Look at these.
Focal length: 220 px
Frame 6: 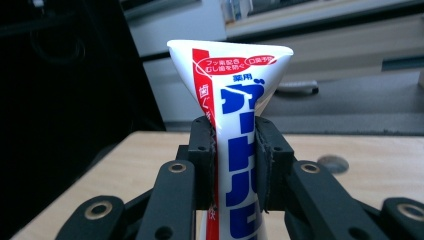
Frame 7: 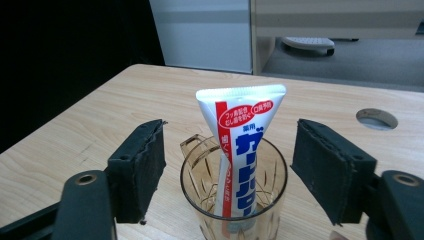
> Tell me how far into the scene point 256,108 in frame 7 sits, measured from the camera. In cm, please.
I'd estimate 14.0 cm.
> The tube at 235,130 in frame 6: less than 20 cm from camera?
yep
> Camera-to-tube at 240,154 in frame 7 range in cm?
Estimated at 13.9 cm.
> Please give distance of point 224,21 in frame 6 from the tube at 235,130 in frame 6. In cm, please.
Best guess: 141.4 cm.
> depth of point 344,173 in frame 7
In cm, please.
6.7 cm, roughly.
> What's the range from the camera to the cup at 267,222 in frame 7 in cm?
14.5 cm or so.
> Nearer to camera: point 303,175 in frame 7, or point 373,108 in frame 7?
Looks like point 303,175 in frame 7.
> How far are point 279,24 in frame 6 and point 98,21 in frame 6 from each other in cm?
That's roughly 104.3 cm.
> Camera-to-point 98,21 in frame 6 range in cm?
About 124.3 cm from the camera.
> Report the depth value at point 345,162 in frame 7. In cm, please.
About 6.7 cm from the camera.
